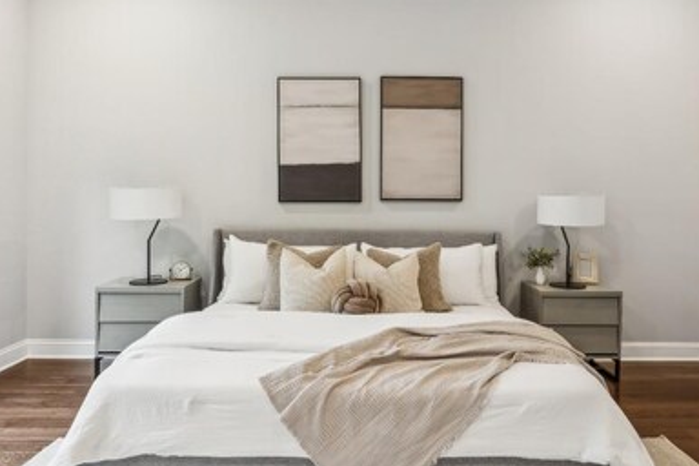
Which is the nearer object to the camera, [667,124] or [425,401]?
[425,401]

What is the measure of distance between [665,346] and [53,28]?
17.2ft

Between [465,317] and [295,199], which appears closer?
[465,317]

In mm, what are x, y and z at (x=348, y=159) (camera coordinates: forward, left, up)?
(4338, 6, 560)

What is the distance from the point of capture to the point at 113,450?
2165mm

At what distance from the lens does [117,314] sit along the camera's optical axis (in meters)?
3.94

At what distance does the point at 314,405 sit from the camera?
2.18m

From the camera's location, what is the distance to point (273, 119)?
4.36 metres

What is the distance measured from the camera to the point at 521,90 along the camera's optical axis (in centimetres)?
430

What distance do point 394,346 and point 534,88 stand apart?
2629 millimetres

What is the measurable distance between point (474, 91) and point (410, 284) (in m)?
1.68

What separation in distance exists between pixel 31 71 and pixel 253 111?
172 centimetres

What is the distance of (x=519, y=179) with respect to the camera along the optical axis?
4.35 metres

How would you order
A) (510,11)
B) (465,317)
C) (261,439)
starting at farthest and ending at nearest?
(510,11) > (465,317) > (261,439)

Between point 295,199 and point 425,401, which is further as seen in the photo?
point 295,199

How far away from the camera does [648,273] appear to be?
4379 millimetres

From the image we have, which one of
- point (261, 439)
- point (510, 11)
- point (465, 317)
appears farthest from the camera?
point (510, 11)

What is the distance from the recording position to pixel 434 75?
430 cm

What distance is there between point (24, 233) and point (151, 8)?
6.43 ft

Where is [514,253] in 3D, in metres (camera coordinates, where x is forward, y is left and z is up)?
(4.37, -1.25, -0.15)

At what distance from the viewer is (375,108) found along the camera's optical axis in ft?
14.2

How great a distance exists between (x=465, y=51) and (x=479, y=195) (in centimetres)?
109

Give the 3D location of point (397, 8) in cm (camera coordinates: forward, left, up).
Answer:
(428, -36, 170)
